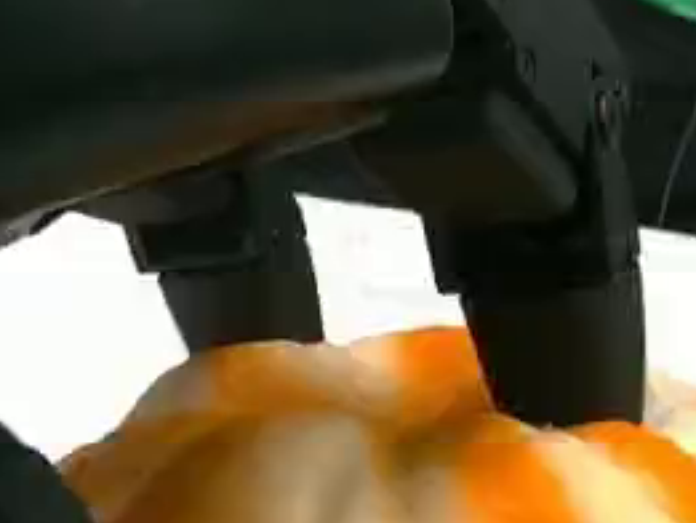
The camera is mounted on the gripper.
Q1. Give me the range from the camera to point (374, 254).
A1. ~45.2 cm.

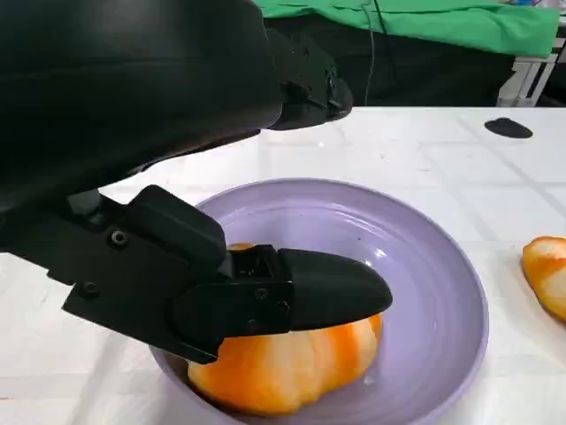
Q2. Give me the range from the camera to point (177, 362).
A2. ~16.3 cm.

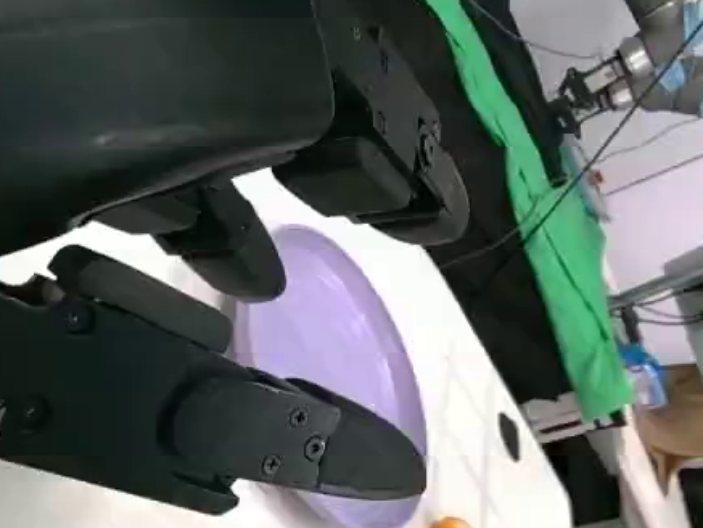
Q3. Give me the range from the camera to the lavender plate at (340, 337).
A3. ~44.7 cm.

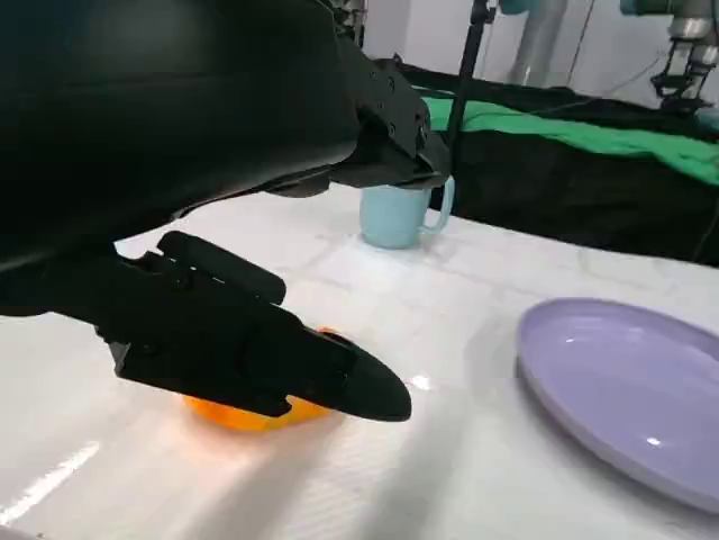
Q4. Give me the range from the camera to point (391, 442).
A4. ~24.9 cm.

